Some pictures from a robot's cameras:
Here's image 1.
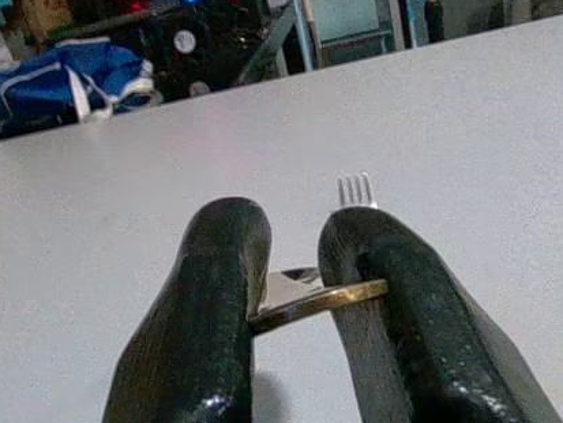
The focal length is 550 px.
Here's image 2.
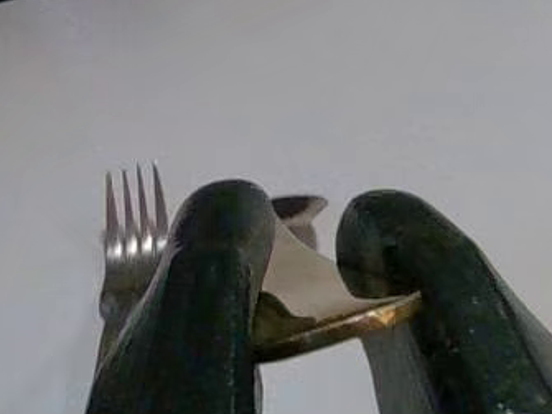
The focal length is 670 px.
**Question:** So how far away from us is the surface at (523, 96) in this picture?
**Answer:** 27.1 cm

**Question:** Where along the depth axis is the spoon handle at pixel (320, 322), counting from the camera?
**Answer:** 7.2 cm

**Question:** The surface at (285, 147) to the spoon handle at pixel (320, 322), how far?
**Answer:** 20.9 cm

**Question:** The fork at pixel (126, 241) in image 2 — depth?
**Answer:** 22.5 cm

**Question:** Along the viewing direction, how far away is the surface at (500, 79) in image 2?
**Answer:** 28.7 cm

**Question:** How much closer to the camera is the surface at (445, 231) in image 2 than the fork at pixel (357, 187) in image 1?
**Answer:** 29.6 cm

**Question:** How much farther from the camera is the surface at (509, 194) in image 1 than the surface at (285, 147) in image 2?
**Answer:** 8.1 cm

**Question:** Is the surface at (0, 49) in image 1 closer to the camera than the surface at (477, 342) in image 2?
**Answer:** No

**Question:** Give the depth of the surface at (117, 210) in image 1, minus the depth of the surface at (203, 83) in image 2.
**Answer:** 13.8 cm

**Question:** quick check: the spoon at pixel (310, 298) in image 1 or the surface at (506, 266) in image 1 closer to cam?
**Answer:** The spoon at pixel (310, 298) in image 1

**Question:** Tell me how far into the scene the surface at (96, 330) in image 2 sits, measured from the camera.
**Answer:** 20.8 cm

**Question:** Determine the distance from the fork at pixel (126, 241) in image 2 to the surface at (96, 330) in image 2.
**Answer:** 3.2 cm

